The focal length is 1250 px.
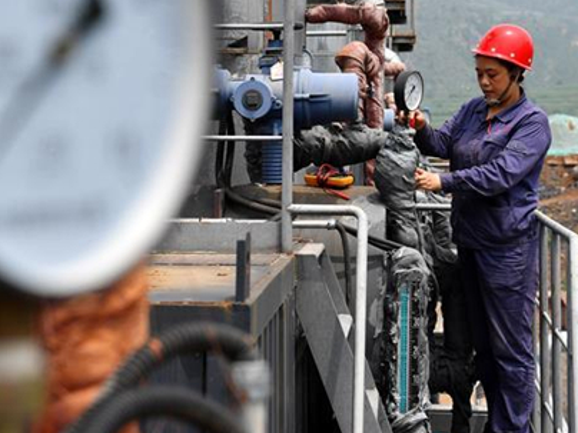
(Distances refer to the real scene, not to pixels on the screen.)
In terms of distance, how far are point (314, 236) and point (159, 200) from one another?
14.7 feet

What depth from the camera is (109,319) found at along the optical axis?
1.90m

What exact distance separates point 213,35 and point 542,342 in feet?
17.5

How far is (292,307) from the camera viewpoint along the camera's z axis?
5043 mm

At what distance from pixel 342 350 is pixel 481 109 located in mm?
1948

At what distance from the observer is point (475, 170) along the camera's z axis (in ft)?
20.1

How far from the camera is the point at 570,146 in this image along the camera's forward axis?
65.0 m

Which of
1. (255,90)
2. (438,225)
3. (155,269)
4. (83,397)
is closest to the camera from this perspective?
(83,397)

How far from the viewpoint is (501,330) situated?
245 inches

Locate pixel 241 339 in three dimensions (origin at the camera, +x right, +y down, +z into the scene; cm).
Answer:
(-8, 20, 201)

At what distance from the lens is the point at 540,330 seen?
691 centimetres

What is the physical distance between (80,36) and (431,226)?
6.74 meters

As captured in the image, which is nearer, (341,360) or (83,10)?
(83,10)

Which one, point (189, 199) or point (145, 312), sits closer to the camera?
point (145, 312)

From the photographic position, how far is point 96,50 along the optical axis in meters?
1.52

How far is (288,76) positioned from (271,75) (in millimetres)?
2010

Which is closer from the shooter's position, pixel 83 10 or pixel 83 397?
pixel 83 10

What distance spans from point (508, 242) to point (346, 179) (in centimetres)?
102

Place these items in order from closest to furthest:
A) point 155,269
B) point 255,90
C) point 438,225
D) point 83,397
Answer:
point 83,397 < point 155,269 < point 255,90 < point 438,225

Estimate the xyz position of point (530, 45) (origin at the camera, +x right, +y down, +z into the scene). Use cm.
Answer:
(119, -85, 619)

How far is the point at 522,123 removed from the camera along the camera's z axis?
6294 mm

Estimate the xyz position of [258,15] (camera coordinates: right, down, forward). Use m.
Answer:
(-0.21, -1.37, 8.44)

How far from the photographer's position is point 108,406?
1763 millimetres
